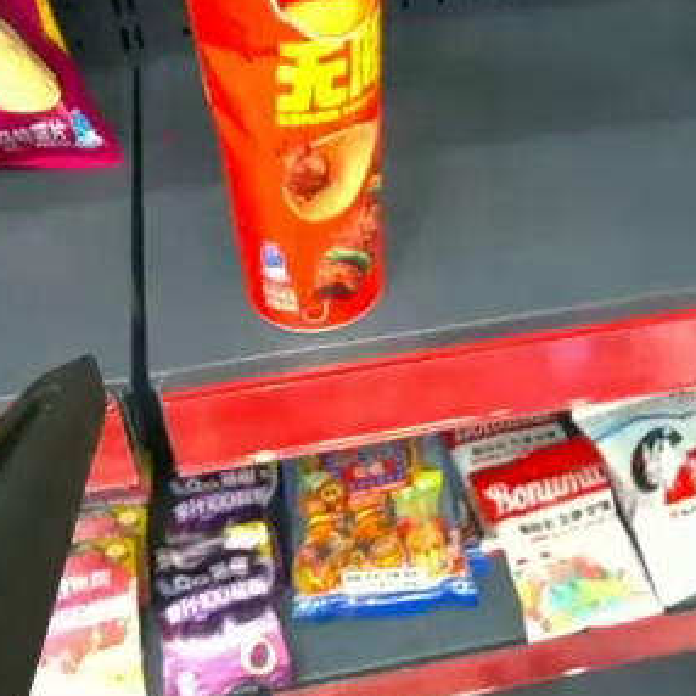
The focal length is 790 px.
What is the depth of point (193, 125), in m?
0.47
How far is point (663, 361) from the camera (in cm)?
35.9
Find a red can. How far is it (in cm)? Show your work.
Location: (305, 142)
Endpoints: (222, 153), (380, 153)
Apparent size = 380 - 222 = 158 px
Real size ≈ 6.1 cm
Distance = focal length * real size / apparent size = 790 * 6.1 / 158 = 30.5 cm
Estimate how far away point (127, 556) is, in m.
0.71
